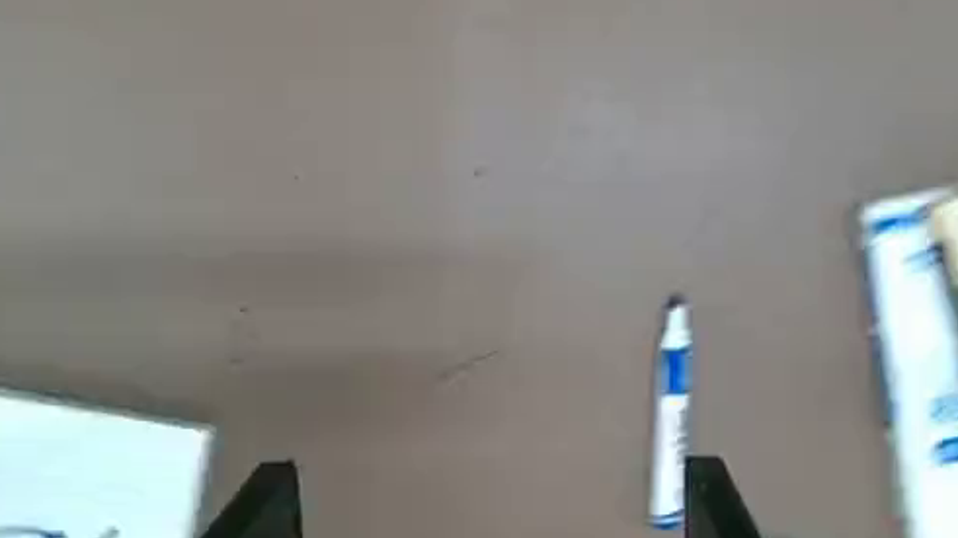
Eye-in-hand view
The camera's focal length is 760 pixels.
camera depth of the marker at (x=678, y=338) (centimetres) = 45.1
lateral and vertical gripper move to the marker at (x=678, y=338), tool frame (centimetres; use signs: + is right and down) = (9.0, 5.8)
